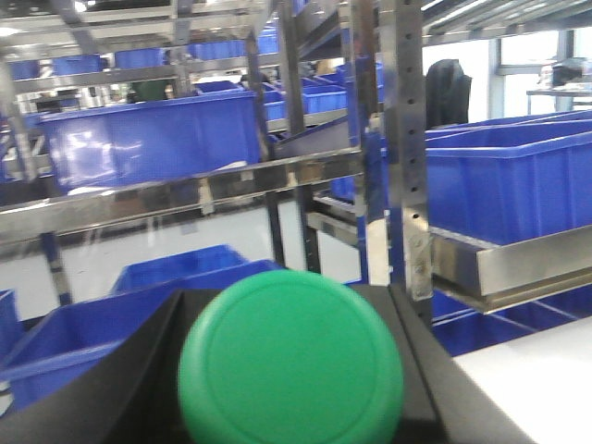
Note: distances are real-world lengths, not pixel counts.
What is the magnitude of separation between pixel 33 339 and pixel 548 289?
0.865m

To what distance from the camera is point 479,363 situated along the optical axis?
0.716 m

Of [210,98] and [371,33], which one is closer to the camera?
[371,33]

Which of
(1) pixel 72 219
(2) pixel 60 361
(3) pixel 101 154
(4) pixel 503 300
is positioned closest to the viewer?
(1) pixel 72 219

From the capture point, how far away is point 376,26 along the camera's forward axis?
73.2 cm

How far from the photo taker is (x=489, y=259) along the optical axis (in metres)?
0.698

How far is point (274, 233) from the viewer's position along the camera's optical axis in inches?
56.09

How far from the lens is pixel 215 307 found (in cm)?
8.2

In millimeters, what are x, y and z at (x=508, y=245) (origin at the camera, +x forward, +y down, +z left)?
(704, 66, -340)

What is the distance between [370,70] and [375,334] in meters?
0.643

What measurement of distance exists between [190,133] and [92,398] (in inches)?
38.42

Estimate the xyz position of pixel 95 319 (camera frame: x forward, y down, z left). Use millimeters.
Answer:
(974, 247, 399)

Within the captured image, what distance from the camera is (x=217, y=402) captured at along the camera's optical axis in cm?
7.2

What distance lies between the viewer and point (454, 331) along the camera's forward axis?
130.0cm

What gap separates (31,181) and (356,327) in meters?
1.119

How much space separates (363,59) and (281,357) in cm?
64.7

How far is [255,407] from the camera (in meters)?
0.072

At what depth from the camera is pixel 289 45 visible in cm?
126.0

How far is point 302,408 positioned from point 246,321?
0.055 feet

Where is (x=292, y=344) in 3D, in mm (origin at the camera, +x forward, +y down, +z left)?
(78, 24, -1)

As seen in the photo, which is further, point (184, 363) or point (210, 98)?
point (210, 98)

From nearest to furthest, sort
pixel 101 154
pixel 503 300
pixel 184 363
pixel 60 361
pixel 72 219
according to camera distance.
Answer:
pixel 184 363 < pixel 72 219 < pixel 60 361 < pixel 503 300 < pixel 101 154
